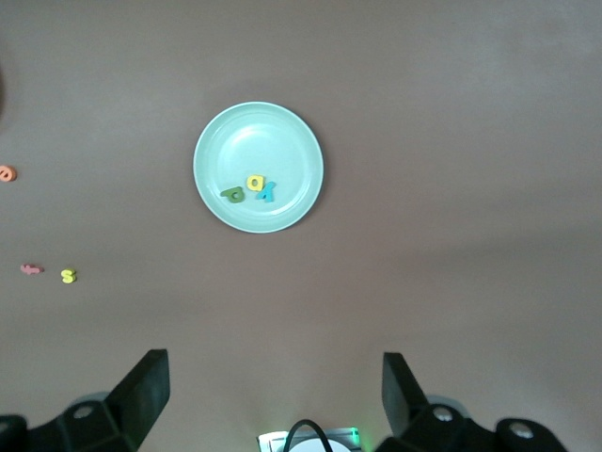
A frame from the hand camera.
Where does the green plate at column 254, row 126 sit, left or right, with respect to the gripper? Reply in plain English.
With respect to the fingers, the green plate at column 254, row 126 is located on the left.
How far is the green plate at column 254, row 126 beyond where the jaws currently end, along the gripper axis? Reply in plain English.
The approach-axis offset between the TCP and the green plate at column 254, row 126 is 16.2 in.
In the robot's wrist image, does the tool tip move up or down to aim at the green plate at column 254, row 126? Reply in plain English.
In my own camera frame, to point at the green plate at column 254, row 126 I have to go up.
